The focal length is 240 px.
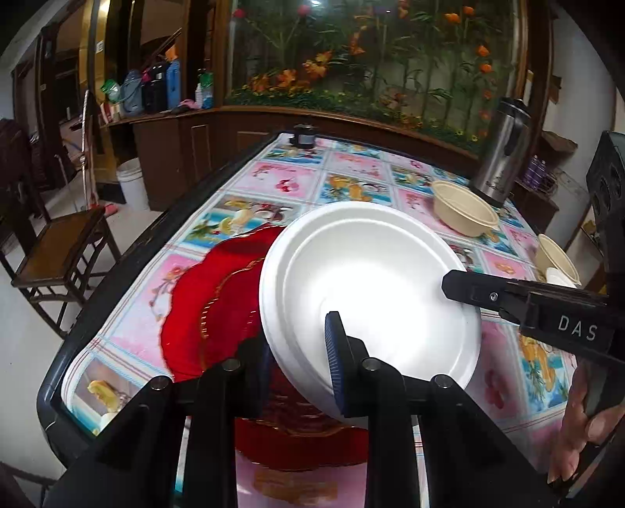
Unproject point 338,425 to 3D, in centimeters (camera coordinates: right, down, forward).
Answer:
(2.3, 10.3, 11.9)

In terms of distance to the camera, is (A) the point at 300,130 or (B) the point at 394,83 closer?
(A) the point at 300,130

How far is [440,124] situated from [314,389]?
5.114ft

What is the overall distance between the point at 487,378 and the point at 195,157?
1.650 metres

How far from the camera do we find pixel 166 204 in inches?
60.57

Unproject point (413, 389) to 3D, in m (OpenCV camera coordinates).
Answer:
(0.039, 0.046, 0.068)

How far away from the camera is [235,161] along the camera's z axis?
470 millimetres

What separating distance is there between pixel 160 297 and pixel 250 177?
28.1 centimetres

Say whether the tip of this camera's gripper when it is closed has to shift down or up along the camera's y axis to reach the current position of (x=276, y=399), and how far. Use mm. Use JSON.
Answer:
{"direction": "down", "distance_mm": 55}

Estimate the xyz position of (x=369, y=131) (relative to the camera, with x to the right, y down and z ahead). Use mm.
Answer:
(381, -687, 1166)

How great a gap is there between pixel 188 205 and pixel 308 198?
18.9cm

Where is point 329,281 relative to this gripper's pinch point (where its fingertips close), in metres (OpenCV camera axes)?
(0.018, -0.019, 0.021)

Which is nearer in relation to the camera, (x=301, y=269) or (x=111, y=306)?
(x=301, y=269)

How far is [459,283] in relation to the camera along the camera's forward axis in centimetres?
12.5

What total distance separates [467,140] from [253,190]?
1.448 meters

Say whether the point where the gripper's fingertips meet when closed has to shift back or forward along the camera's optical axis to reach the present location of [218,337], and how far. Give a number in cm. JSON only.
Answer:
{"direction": "forward", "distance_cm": 3.2}

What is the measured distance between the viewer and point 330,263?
0.153 meters

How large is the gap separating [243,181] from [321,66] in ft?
3.599

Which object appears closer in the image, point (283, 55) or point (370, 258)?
point (370, 258)

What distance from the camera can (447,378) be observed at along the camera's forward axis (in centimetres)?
6.5

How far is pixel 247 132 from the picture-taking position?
1.291 m

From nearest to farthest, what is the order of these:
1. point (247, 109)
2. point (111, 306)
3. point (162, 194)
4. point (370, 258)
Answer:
point (370, 258), point (111, 306), point (247, 109), point (162, 194)

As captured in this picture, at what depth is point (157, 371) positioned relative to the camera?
0.153m

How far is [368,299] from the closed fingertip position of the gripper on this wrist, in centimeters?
5.2

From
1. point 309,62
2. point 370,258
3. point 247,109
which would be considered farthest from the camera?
point 247,109

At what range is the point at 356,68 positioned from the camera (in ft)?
3.298

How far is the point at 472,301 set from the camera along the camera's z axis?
11.7cm
